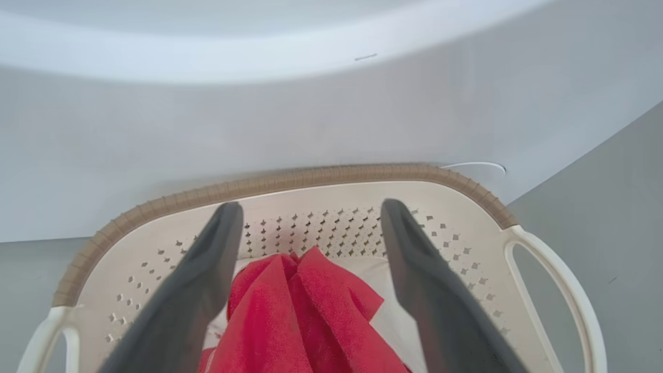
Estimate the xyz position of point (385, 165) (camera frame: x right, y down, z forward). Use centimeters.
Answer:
(3.8, -1.5, 25.0)

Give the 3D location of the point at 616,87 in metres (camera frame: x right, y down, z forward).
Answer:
(0.165, -0.057, 0.201)

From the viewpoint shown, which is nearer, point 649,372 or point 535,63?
point 535,63

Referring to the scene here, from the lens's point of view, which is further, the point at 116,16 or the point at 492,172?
the point at 492,172

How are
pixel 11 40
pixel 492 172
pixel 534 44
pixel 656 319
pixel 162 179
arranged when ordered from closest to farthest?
pixel 11 40 → pixel 534 44 → pixel 162 179 → pixel 492 172 → pixel 656 319

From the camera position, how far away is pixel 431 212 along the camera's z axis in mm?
257

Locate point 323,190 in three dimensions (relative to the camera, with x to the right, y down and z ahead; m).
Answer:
(-0.005, 0.003, 0.246)

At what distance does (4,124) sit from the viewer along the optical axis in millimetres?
147

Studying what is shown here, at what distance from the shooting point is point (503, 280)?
23.1 centimetres

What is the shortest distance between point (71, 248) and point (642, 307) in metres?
0.609

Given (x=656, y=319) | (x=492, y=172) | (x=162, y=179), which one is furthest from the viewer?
(x=656, y=319)

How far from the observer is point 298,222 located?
27.5 cm

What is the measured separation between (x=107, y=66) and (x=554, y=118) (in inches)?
9.96

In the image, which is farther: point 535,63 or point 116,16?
point 535,63

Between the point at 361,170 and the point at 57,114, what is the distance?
0.179 m

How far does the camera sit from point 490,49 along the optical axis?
155mm

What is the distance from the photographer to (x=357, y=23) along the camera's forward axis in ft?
0.474

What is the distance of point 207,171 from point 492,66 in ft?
0.563

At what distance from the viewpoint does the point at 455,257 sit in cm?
25.9

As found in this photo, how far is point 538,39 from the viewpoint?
0.504 feet

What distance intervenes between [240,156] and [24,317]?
26.4cm

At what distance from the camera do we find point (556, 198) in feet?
1.481

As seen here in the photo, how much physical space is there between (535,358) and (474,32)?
18.8cm
